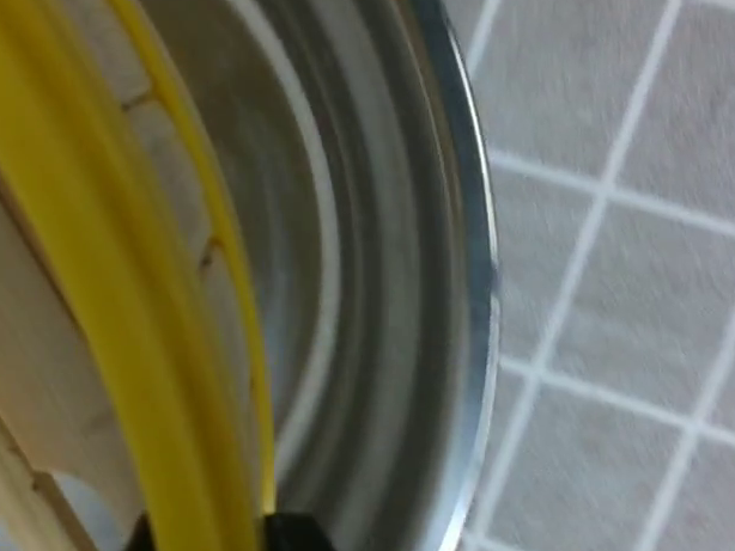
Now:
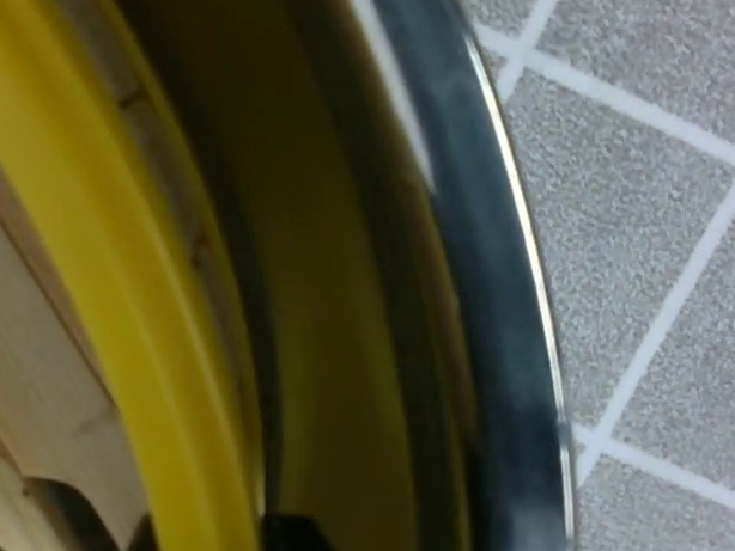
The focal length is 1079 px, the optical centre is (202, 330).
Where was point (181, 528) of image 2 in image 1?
moved
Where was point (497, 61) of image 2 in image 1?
out of view
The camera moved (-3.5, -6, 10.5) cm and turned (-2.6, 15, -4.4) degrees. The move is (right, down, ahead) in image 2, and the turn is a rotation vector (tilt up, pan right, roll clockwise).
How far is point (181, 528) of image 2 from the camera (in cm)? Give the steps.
Match in image 1: it moved, so can't triangulate
Estimated depth ~ 8.5 cm
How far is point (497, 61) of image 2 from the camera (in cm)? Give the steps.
Match in image 1: out of view, so can't triangulate
Estimated depth ~ 16.0 cm
